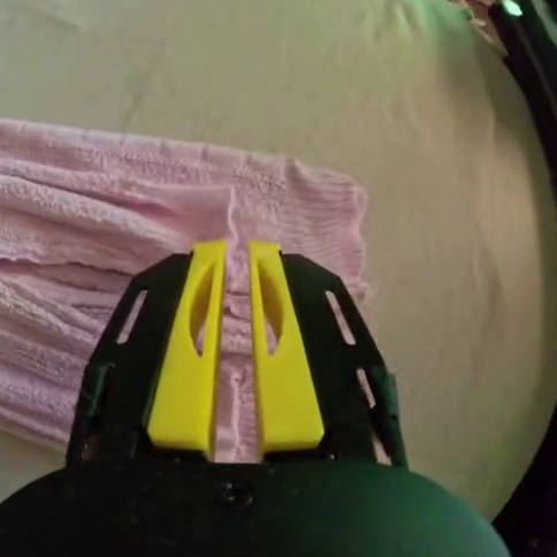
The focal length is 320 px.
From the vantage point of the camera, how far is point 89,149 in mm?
211

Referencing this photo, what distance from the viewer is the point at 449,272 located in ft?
0.840

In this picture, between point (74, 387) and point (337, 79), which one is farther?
point (337, 79)

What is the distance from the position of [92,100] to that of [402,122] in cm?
28.6

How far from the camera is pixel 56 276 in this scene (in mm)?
191

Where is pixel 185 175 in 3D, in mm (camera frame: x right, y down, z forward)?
(-67, -75, 222)

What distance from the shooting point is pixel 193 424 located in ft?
0.204

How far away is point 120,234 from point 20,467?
0.195 metres

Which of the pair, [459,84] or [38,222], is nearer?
[38,222]

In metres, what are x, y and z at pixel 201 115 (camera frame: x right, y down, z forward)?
(-0.060, -0.131, 0.234)

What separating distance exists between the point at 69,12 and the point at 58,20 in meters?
0.018

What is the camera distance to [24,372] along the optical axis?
0.575 ft

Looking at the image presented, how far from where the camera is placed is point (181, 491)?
47 mm

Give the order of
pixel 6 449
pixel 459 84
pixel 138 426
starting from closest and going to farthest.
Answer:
pixel 138 426, pixel 6 449, pixel 459 84

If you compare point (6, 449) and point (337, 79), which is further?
point (337, 79)

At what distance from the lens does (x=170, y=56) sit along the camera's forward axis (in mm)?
244

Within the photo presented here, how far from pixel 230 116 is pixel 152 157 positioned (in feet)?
0.238

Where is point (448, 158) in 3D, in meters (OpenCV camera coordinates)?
(0.168, -0.111, 0.279)

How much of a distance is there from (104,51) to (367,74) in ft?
0.872

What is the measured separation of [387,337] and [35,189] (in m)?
0.293

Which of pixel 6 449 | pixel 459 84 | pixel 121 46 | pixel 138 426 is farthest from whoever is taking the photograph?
pixel 459 84

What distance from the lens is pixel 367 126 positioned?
0.872ft

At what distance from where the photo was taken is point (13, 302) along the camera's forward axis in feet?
0.565
